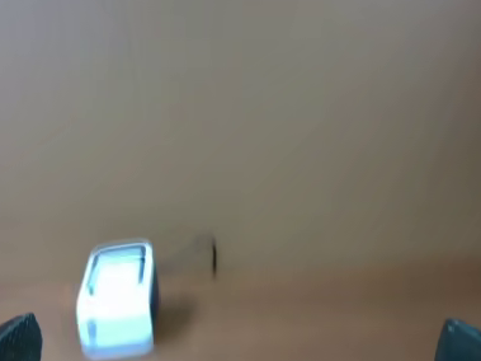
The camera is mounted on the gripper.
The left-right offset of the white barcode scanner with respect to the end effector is 14.5 cm to the left.
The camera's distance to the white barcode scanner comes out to 49.3 cm.
